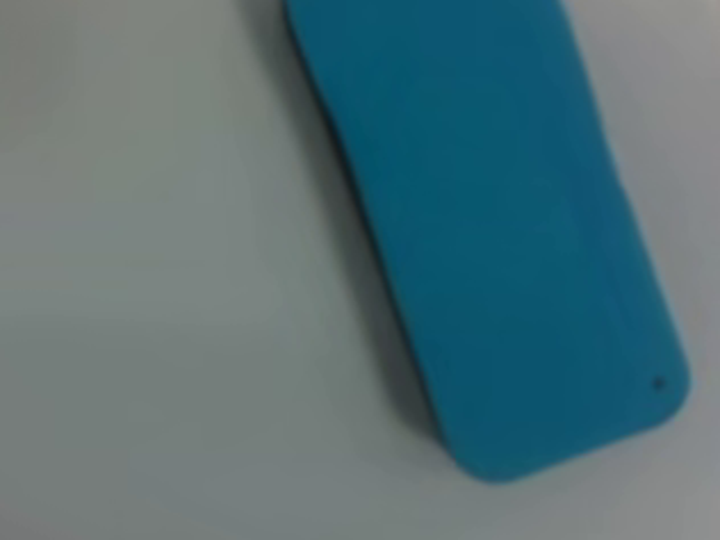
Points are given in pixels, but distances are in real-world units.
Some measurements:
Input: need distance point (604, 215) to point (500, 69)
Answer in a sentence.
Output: The distance of point (604, 215) from point (500, 69) is about 1.3 in.
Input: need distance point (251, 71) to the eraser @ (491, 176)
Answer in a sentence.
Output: The distance of point (251, 71) from the eraser @ (491, 176) is about 2.0 in.
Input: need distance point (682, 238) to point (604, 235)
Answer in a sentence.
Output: The distance of point (682, 238) from point (604, 235) is about 0.9 in.
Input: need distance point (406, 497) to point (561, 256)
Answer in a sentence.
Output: The distance of point (406, 497) from point (561, 256) is about 2.3 in.
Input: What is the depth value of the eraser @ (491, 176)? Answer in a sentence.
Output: The distance between the lens and the eraser @ (491, 176) is 10.1 in.
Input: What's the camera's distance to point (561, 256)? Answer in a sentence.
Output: The camera is separated from point (561, 256) by 10.2 in.
